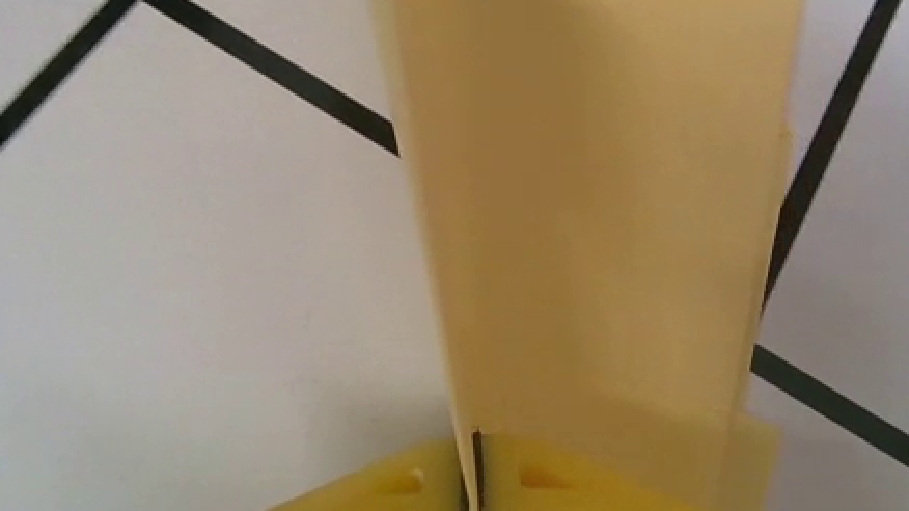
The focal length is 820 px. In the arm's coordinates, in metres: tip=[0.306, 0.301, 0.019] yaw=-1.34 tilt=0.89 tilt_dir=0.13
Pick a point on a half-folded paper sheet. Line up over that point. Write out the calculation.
Half-folded paper sheet: at (602, 92)
Going straight down, the gripper lands at: (465, 491)
Offset right in the image ≈ 0.021 m
Offset up in the image ≈ 0.056 m
Image right, in the arm's axes = (cos(yaw), sin(yaw)) = (cos(-1.34), sin(-1.34)) = (0.229, -0.973)
Image up, in the arm's axes = (-sin(yaw), cos(yaw)) = (0.973, 0.229)
Move = offset right × image right + offset up × image up = 0.021 × (0.229, -0.973) + 0.056 × (0.973, 0.229) = (0.059, -0.008) m
New position = tip + move = (0.306, 0.301) + (0.059, -0.008) = (0.365, 0.293) m
Length of the move = √(0.059² + (-0.008)²) = 0.060 m
Lined up to begin with (within 0.02 m)? 0.060 ≥ 0.02, so no
